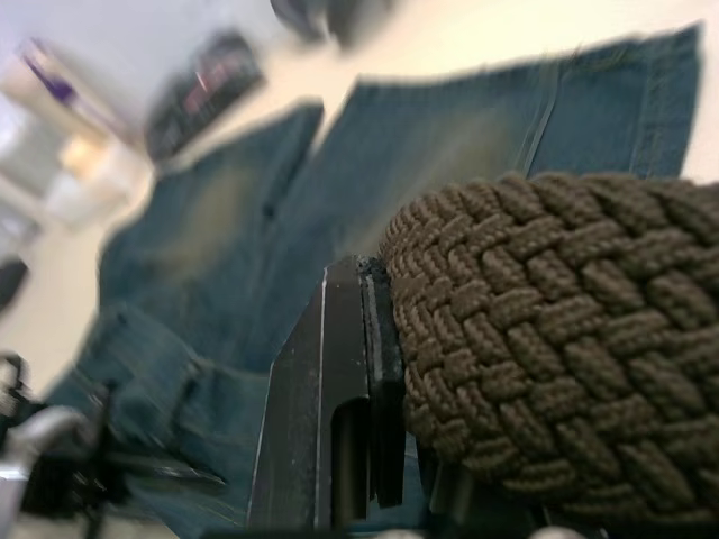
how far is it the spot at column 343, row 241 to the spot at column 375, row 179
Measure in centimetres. 5.8 centimetres
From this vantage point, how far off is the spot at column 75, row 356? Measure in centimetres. 43.7 centimetres
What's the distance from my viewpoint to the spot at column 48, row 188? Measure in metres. 0.657 metres
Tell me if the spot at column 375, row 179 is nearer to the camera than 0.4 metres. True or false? true
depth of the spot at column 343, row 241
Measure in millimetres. 318 millimetres
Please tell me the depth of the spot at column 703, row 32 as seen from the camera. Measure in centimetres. 25.3 centimetres
